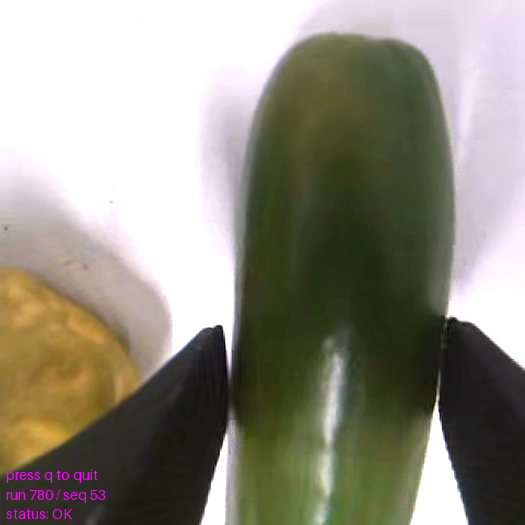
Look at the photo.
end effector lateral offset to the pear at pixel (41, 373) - Left by 5.8 cm
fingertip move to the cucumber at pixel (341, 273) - Right by 0.1 cm, up by 2.8 cm and back by 1.3 cm
